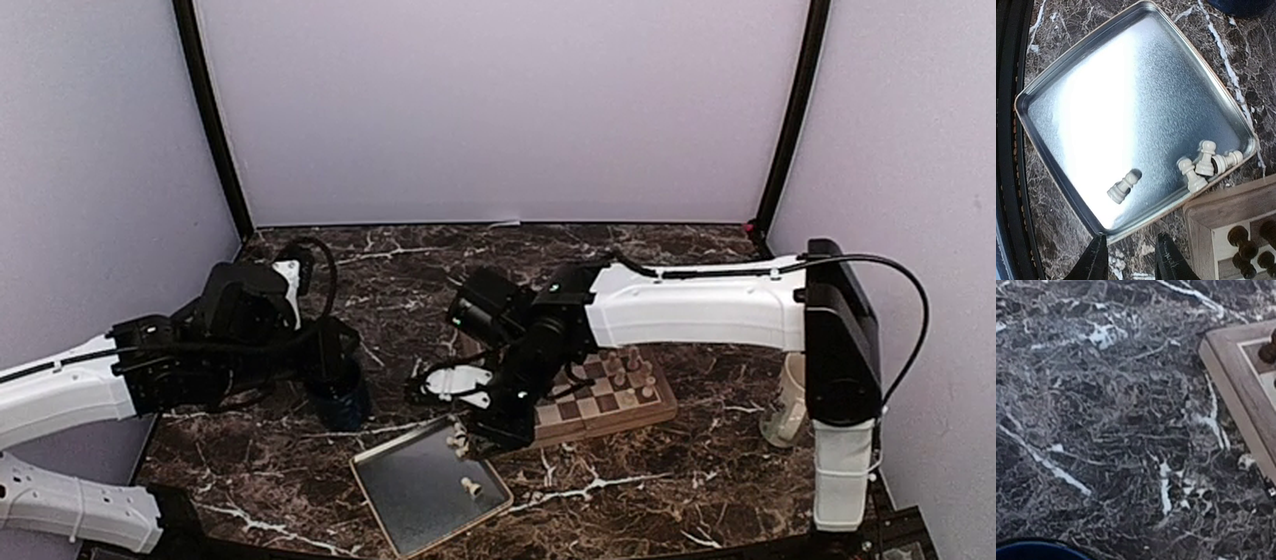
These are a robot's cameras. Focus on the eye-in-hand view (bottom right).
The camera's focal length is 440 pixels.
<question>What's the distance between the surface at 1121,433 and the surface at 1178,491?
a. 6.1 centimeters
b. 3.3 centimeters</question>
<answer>a</answer>
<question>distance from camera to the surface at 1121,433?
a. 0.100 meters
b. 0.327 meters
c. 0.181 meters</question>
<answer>b</answer>
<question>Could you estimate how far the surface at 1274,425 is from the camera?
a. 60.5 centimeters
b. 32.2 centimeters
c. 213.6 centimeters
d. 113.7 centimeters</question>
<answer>b</answer>
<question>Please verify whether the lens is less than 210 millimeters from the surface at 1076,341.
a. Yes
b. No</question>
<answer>b</answer>
